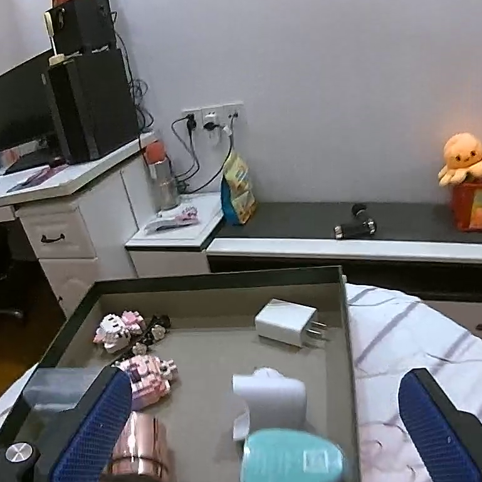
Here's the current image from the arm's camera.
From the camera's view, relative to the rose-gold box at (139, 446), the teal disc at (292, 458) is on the right.
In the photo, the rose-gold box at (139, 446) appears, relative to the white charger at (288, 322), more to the left.
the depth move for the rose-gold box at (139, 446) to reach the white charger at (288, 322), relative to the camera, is farther
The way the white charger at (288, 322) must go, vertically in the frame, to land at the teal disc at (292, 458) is down.
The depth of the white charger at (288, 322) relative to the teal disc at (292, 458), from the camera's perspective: farther.
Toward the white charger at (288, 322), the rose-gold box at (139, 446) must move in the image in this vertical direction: up.
